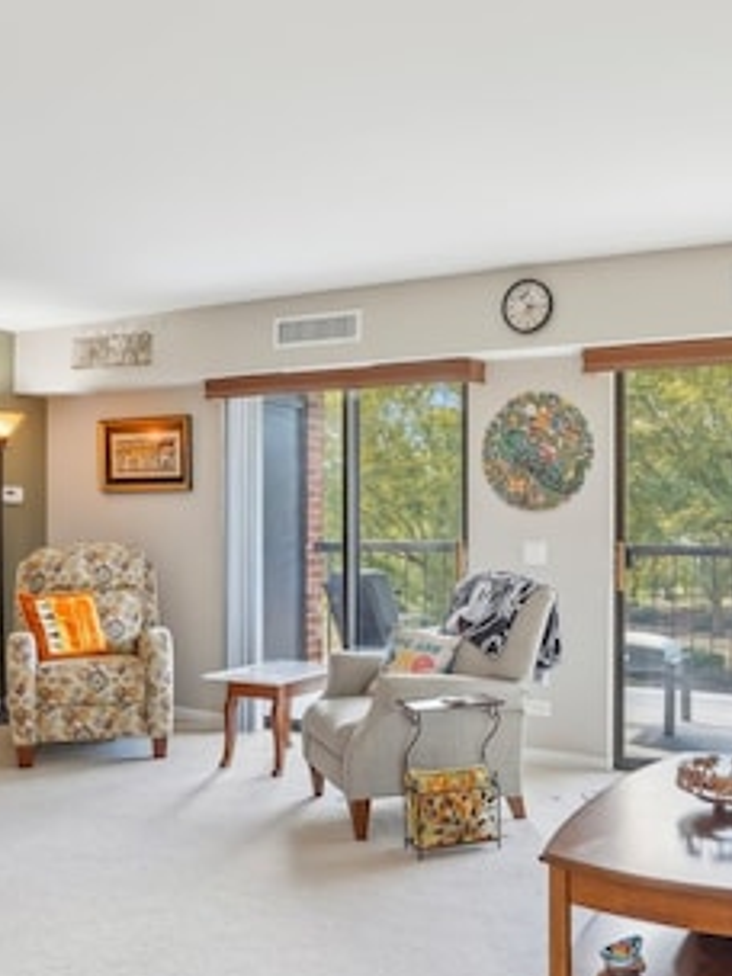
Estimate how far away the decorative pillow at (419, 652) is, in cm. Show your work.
Endpoints: (390, 650), (455, 655)
Real size: about 26.8 cm
Size in pixels = sqrt((455 - 390)^2 + (655 - 650)^2) = 65 px
Focal length: about 1060 px
Depth = focal length * real size / size in pixels = 1060 * 26.8 / 65 = 437.0 cm
